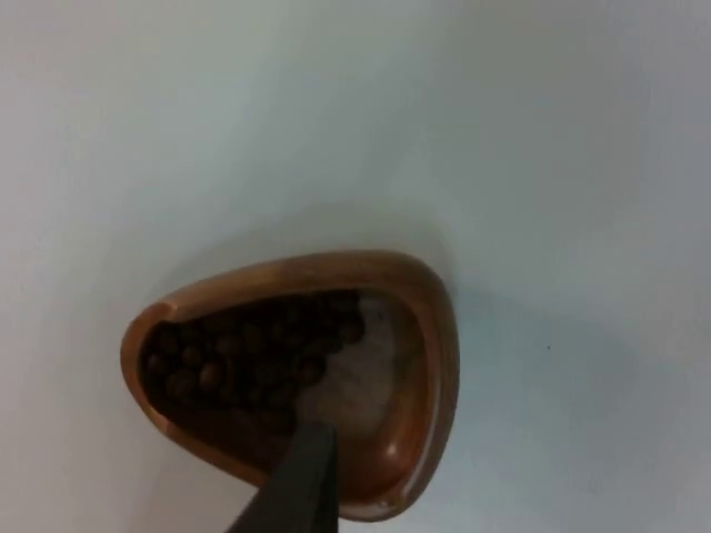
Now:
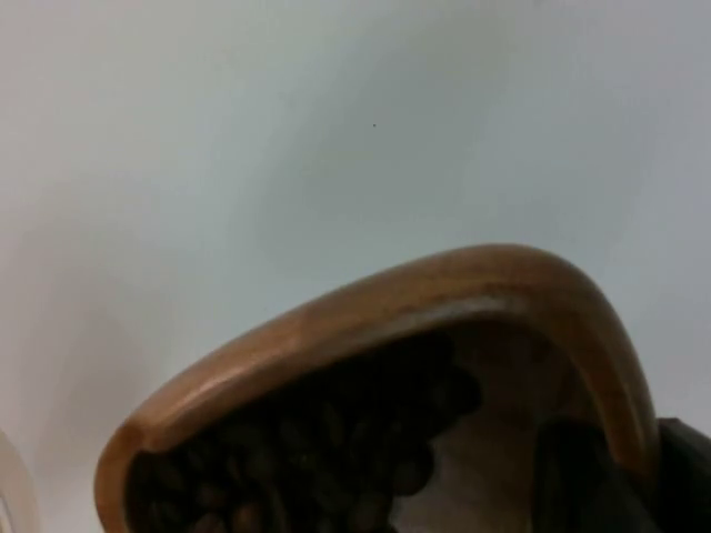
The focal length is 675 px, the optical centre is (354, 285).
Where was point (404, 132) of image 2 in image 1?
out of view
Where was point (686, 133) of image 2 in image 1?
out of view
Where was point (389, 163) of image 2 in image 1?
out of view
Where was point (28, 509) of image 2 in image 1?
out of view
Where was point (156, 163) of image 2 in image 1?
[305, 114]
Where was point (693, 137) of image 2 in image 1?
out of view
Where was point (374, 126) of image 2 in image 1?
out of view
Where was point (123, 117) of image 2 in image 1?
[231, 33]
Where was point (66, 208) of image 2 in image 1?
[165, 223]
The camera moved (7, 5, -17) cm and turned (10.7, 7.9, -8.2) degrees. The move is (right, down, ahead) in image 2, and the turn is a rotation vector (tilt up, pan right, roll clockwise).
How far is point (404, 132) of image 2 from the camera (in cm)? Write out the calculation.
Match in image 1: out of view, so can't triangulate
Estimated depth ≈ 37.2 cm
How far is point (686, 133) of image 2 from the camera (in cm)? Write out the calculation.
Match in image 1: out of view, so can't triangulate
Estimated depth ≈ 37.9 cm
